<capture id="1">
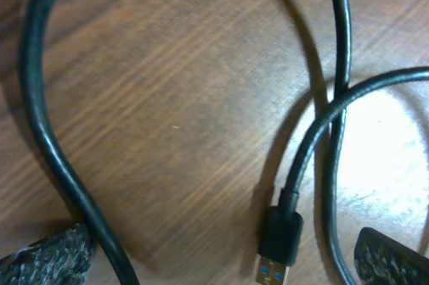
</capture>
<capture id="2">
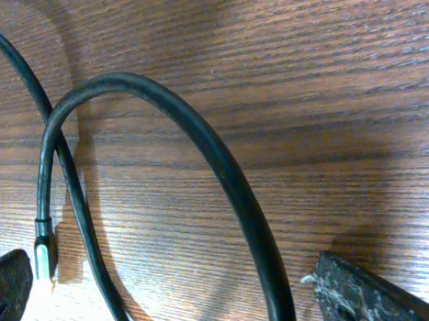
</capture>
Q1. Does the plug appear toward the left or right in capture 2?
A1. left

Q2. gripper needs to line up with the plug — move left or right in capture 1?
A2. right

